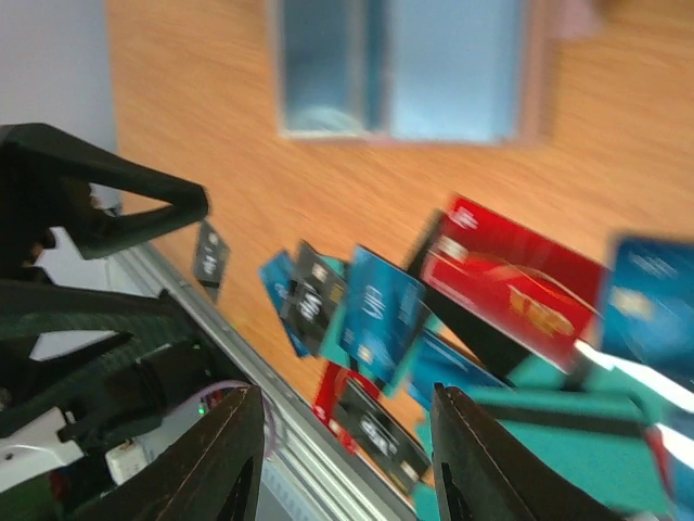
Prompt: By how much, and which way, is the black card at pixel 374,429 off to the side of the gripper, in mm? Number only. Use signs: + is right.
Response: 21

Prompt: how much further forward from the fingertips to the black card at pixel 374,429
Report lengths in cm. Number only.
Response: 15.8

